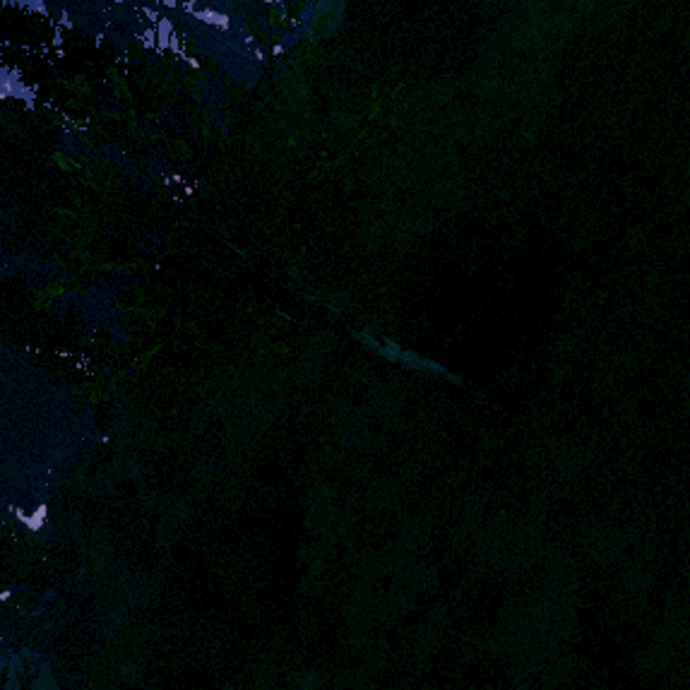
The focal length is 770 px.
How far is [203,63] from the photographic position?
48.5ft

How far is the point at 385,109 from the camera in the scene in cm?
2950

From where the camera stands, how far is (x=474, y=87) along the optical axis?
87.5 ft

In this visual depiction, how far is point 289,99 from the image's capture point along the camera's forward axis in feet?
107

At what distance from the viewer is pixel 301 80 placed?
1419 cm
